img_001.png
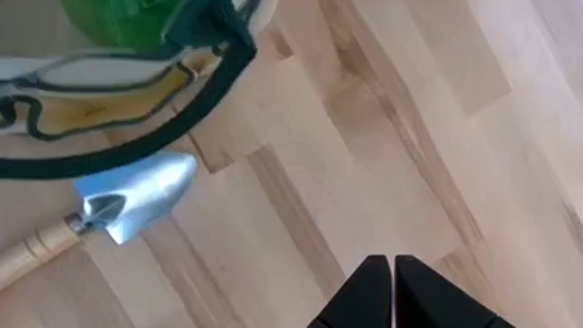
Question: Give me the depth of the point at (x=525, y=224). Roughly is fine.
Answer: 35 centimetres.

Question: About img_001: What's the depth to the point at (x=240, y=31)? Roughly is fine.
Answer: 19 centimetres.

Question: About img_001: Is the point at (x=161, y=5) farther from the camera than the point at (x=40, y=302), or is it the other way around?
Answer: The point at (x=40, y=302).

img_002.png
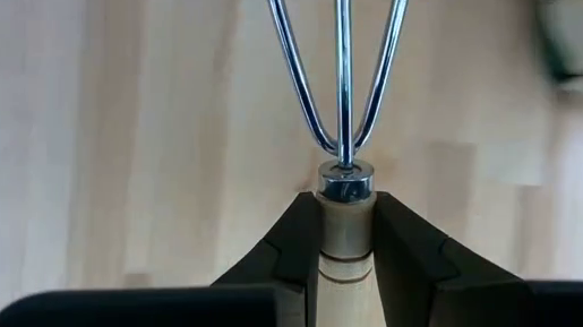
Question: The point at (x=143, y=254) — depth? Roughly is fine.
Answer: 18 centimetres.

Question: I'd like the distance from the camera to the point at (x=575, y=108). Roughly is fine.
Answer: 19 centimetres.

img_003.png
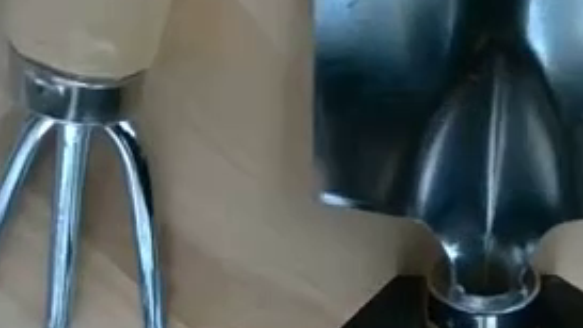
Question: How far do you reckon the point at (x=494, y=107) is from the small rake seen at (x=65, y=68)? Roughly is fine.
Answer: 5 centimetres.

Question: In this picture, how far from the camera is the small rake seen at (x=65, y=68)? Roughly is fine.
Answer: 8 centimetres.

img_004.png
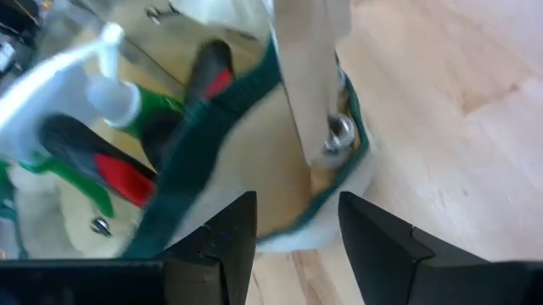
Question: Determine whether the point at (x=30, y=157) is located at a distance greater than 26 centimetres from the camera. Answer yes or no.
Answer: No.

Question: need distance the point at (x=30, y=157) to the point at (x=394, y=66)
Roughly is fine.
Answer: 23 centimetres.

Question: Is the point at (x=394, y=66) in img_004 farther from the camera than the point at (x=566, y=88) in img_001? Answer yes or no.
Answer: No.

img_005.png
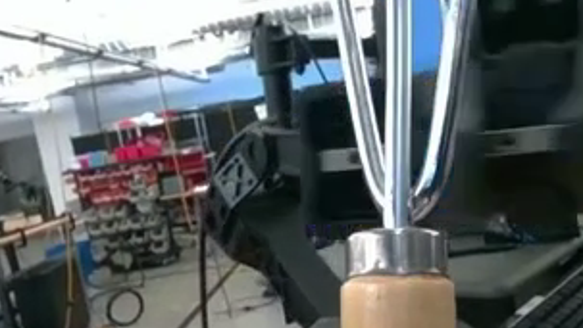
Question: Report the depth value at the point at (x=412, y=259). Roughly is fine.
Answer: 9 centimetres.

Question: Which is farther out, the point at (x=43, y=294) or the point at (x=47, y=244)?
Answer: The point at (x=47, y=244).

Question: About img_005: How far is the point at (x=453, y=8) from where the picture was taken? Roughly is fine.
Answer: 11 centimetres.

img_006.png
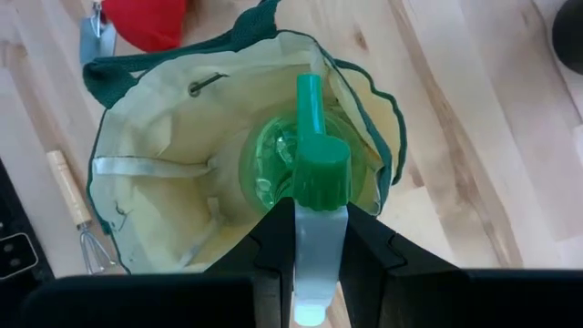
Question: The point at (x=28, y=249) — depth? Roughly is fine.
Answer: 35 centimetres.

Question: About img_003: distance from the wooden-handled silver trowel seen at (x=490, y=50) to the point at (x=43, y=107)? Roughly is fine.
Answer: 5 centimetres.

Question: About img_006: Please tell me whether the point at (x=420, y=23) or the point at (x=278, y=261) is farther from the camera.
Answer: The point at (x=420, y=23).

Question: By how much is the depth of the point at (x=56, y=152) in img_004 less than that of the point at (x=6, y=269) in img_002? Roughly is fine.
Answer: 5 centimetres.

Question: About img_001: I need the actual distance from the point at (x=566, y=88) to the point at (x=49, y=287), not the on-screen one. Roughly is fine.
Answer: 38 centimetres.

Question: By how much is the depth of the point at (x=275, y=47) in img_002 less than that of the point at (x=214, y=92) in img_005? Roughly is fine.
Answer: 571 centimetres.

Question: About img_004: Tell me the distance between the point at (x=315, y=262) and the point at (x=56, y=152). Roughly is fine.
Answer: 17 centimetres.

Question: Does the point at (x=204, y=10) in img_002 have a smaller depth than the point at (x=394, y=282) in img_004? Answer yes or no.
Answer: No.

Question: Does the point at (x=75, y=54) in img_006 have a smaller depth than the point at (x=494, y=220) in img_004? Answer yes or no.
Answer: No.

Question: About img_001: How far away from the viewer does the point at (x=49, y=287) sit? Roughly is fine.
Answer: 32 centimetres.

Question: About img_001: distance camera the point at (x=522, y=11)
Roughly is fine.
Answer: 36 centimetres.

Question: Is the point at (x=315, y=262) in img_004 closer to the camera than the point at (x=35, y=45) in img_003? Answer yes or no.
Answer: No.

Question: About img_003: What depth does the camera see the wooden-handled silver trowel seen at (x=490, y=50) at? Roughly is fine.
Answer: 7 centimetres.

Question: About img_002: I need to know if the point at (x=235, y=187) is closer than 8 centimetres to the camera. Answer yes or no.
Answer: No.

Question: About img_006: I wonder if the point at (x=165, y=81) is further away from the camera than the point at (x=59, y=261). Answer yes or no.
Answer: No.

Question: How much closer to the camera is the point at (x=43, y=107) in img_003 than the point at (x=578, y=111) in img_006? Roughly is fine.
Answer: 18 centimetres.

